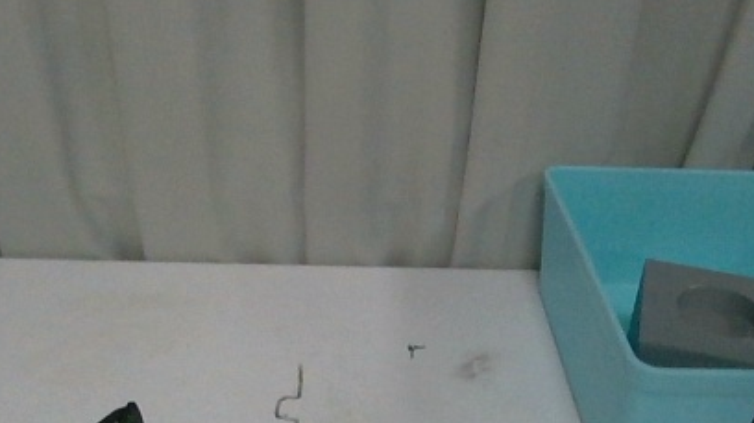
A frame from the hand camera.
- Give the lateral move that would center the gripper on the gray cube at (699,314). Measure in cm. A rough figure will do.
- right by 19 cm
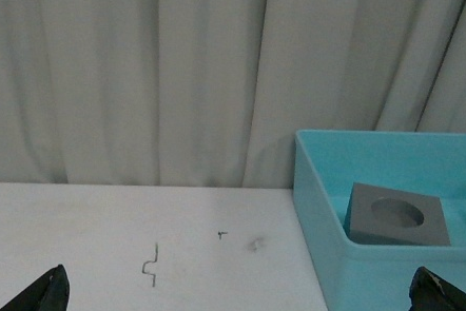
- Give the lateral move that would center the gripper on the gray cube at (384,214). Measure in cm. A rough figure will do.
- right by 19 cm
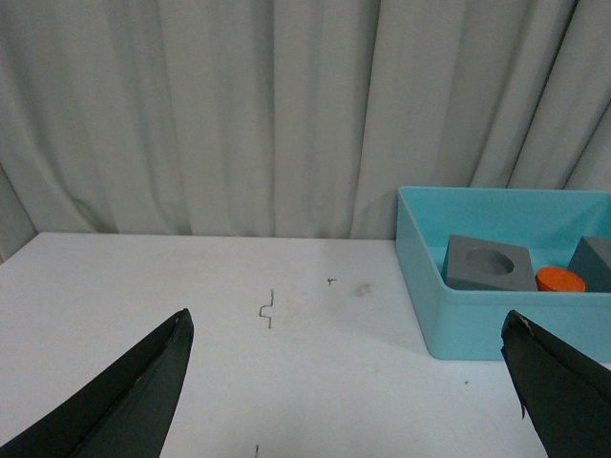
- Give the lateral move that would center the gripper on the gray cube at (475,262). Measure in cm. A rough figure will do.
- right by 19 cm
